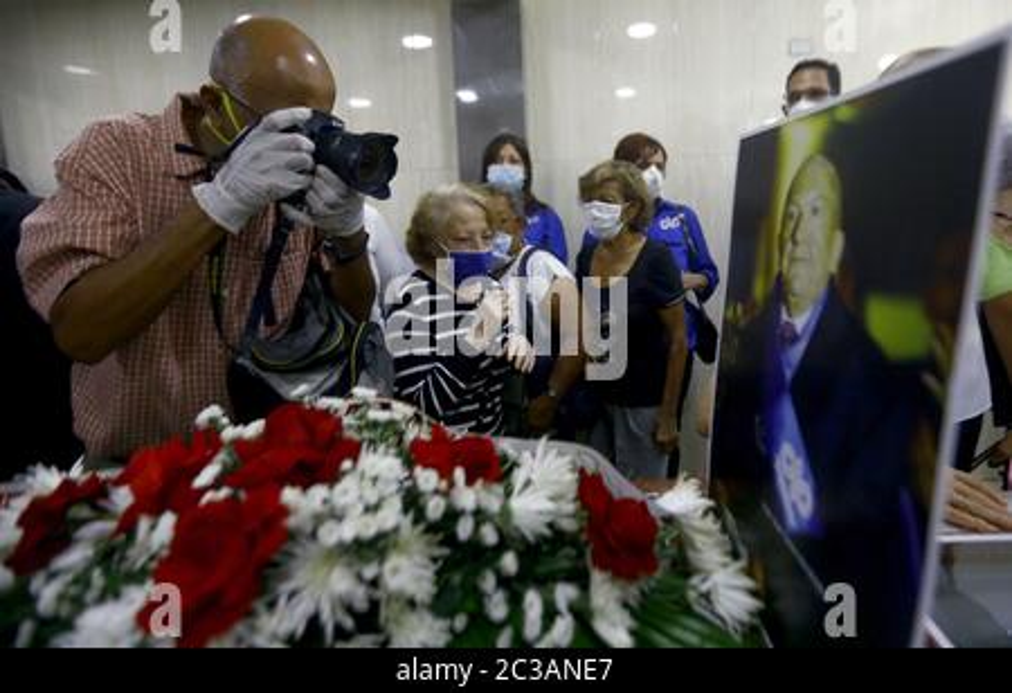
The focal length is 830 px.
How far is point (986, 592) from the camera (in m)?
1.019
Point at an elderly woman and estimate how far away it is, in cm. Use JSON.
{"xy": [633, 322], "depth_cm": 241.5}
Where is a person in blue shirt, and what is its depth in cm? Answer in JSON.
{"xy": [673, 237], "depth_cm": 307.6}
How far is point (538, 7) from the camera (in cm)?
366.9
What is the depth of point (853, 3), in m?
3.614
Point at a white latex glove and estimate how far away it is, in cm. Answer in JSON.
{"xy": [259, 172], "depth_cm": 113.8}
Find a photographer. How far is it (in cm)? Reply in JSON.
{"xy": [190, 230], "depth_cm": 113.9}
